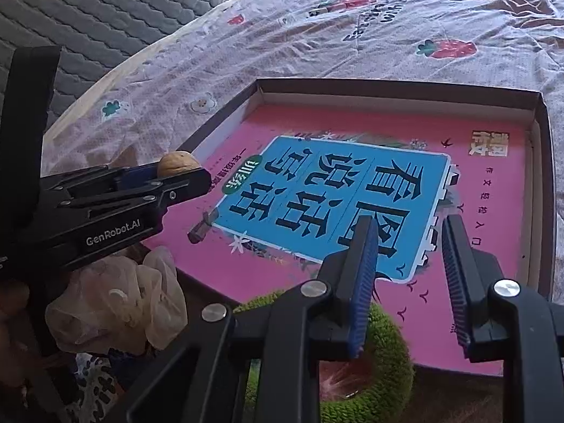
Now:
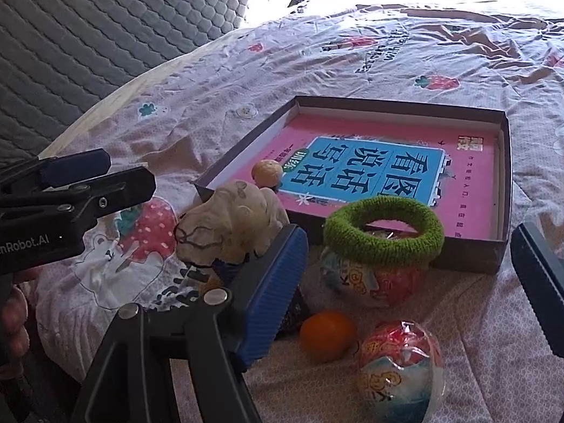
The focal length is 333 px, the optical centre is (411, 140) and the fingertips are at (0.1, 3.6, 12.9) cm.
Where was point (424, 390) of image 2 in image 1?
out of view
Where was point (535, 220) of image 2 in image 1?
out of view
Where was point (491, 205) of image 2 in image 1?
[518, 260]
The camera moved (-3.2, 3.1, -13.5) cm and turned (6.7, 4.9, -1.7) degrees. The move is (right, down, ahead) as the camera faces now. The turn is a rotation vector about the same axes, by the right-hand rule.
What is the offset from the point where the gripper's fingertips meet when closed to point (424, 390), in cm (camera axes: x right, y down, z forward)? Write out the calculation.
Match in image 1: out of view, so can't triangulate
Estimated depth ≈ 13.8 cm
Right of the camera ≈ 0.7 cm
Down from the camera ≈ 13.1 cm
From the fingertips = (right, down, depth) - fingertips = (0.7, 13.1, 13.8) - (0.1, 3.6, 12.9) = (0.6, 9.5, 0.9) cm
Between the fingers? no
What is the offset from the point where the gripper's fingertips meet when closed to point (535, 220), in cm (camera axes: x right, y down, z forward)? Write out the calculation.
Match in image 1: out of view, so can't triangulate
Estimated depth ≈ 28.0 cm
Right of the camera ≈ 11.2 cm
Down from the camera ≈ 7.3 cm
From the fingertips = (right, down, depth) - fingertips = (11.2, 7.3, 28.0) - (0.1, 3.6, 12.9) = (11.1, 3.7, 15.1) cm
Between the fingers? no
